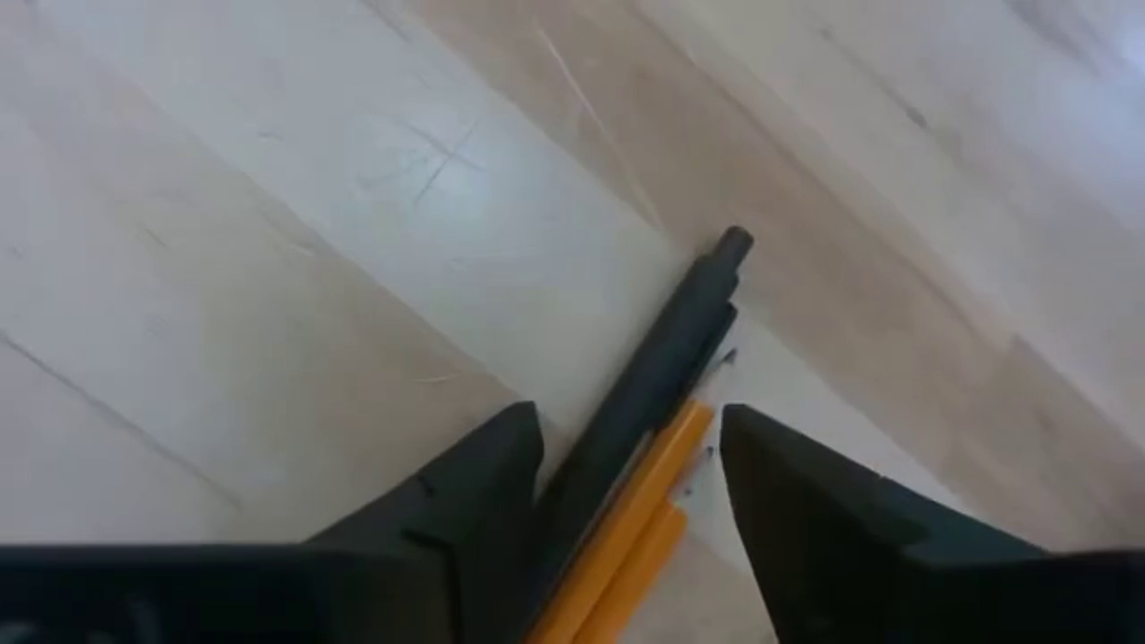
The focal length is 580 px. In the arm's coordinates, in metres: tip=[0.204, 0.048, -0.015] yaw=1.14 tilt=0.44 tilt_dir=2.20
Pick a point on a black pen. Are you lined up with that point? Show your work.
Black pen: pixel (666, 367)
Spot straight below the gripper: (626, 423)
Offset right in the picture ≈ 0.007 m
Offset up in the picture ≈ 0.010 m
Picture right, in the arm's axes = (cos(yaw), sin(yaw)) = (cos(1.14), sin(1.14)) = (0.418, 0.909)
Picture up, in the arm's axes = (-sin(yaw), cos(yaw)) = (-0.909, 0.418)
Move = offset right × picture right + offset up × picture up = 0.007 × (0.418, 0.909) + 0.010 × (-0.909, 0.418) = (-0.006, 0.011) m
New position = tip + move = (0.204, 0.048) + (-0.006, 0.011) = (0.198, 0.059) m
Distance to move = √((-0.006)² + 0.011²) = 0.013 m
Lined up (within 0.02 m)? 0.013 < 0.02, so yes
